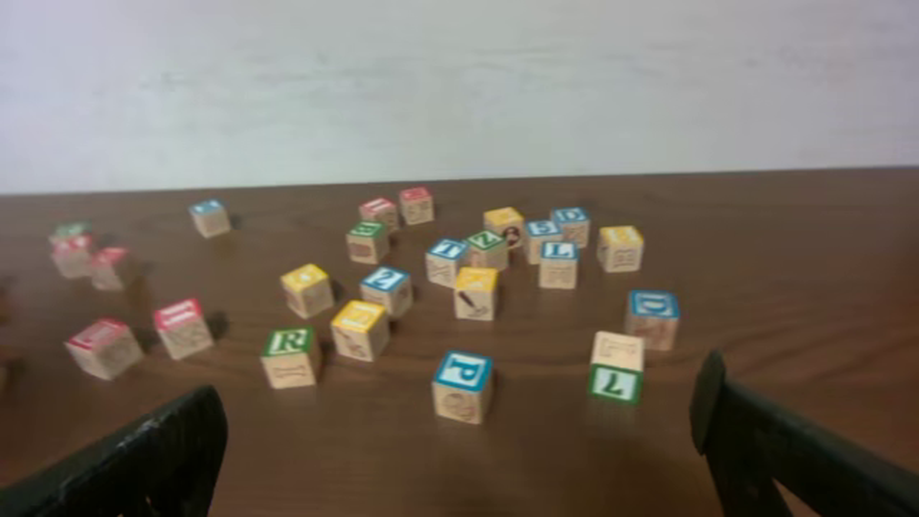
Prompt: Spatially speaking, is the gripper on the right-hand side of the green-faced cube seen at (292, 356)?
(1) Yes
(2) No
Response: 1

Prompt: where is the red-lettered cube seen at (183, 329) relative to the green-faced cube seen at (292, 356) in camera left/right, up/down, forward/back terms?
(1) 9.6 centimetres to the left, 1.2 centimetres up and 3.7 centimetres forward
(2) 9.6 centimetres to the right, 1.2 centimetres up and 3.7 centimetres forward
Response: 1

